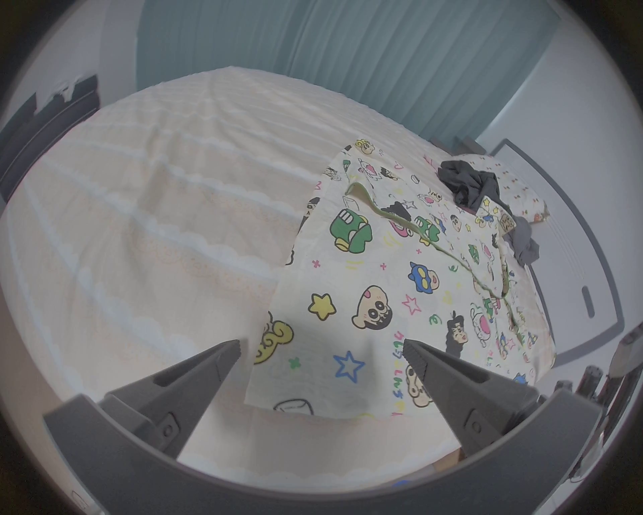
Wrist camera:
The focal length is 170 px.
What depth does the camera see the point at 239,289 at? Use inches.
The camera is 4.9 in from the point at 239,289.

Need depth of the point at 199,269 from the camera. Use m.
Roughly 0.118 m from the viewpoint.

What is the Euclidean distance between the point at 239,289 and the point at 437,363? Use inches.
I'd say 5.2 in.

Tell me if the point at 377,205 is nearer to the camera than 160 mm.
No.

